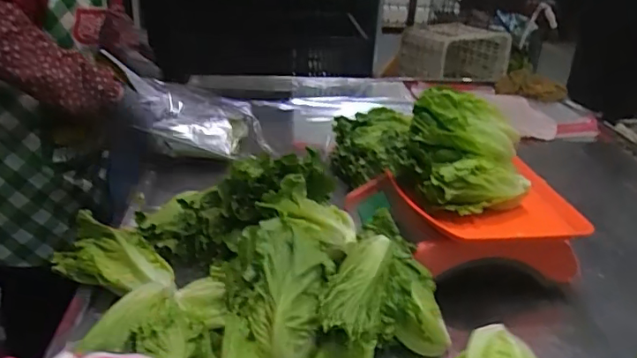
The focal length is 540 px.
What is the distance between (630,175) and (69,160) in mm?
1255

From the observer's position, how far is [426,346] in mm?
641

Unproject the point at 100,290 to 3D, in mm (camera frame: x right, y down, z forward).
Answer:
(-284, 145, 702)

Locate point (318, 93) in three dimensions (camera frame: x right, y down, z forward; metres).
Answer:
(-0.001, -0.251, 1.572)

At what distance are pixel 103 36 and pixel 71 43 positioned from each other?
2.88 inches

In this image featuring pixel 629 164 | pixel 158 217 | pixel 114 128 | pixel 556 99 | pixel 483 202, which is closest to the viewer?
pixel 483 202

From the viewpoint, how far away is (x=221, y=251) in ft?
2.55

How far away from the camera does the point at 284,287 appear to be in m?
0.60

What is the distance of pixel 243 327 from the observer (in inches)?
23.82

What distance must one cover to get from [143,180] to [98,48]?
28.0 cm

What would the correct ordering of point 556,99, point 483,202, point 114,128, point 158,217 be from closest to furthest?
1. point 483,202
2. point 158,217
3. point 114,128
4. point 556,99

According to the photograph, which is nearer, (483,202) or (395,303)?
(395,303)

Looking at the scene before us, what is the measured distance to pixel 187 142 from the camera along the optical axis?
1.05 metres

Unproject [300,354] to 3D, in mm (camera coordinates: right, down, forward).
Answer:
(-20, 195, 598)

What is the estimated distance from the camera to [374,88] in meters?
1.56

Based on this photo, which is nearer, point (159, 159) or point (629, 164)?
point (159, 159)

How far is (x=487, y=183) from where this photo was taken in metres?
0.72

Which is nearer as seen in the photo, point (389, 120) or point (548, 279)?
point (548, 279)

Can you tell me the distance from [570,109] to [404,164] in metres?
1.01

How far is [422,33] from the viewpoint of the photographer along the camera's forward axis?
8.130 feet

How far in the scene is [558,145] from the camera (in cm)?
133.4

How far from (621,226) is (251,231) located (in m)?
0.84

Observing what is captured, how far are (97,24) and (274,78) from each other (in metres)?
0.57
